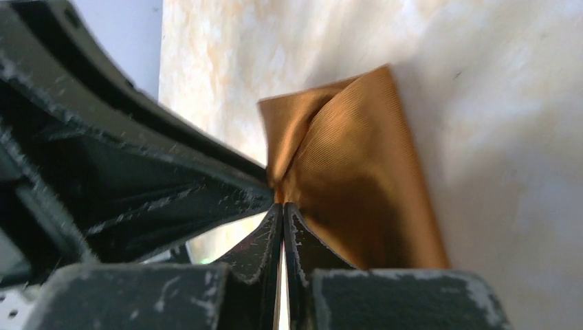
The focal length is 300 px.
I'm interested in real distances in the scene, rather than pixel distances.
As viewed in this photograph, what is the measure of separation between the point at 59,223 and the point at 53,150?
0.087ft

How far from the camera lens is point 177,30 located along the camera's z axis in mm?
347

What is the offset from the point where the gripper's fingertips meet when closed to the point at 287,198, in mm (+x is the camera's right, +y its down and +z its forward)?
(2, -5, 0)

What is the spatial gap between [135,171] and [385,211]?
99 millimetres

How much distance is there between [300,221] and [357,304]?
8.4 cm

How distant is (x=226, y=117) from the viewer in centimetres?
25.0

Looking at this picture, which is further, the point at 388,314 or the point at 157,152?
the point at 157,152

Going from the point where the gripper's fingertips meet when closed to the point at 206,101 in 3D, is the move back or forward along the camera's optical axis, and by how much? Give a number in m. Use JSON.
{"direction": "forward", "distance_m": 0.138}

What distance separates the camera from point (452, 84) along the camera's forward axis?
93mm

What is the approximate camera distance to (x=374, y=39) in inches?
4.57

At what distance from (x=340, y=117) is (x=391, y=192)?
0.036 m

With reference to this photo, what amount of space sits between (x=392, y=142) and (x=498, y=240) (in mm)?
44

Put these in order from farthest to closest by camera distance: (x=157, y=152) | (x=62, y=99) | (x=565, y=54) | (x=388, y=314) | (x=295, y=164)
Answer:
1. (x=295, y=164)
2. (x=157, y=152)
3. (x=62, y=99)
4. (x=565, y=54)
5. (x=388, y=314)

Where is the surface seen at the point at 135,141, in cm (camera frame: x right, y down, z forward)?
(-5.7, -0.9, 10.7)

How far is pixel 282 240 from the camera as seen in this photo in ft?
0.347

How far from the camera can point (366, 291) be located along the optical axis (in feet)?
0.103

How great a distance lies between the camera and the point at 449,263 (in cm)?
10.0

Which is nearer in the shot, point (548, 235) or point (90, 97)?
point (548, 235)

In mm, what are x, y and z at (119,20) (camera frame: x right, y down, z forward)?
(-252, -213, 429)

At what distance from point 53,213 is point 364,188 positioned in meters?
0.115

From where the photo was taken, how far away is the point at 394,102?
10.7 cm

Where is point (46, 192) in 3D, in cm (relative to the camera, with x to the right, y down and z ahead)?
(-8.3, 0.9, 10.0)

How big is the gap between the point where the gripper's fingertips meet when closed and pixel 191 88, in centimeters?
23.2

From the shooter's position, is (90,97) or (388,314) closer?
(388,314)

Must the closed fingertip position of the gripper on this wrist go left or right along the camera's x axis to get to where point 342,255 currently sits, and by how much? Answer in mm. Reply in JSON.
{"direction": "right", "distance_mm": 27}

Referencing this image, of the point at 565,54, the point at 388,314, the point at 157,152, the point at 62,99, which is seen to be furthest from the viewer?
the point at 157,152

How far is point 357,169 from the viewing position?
120 millimetres
